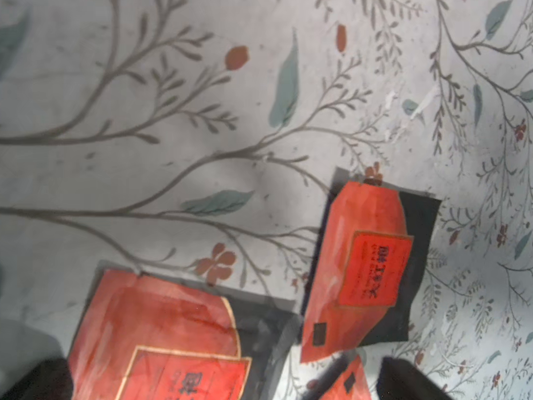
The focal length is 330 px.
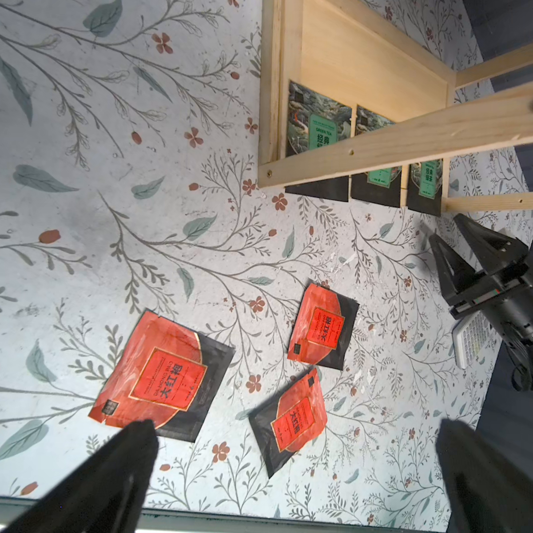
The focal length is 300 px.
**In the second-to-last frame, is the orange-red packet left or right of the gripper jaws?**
right

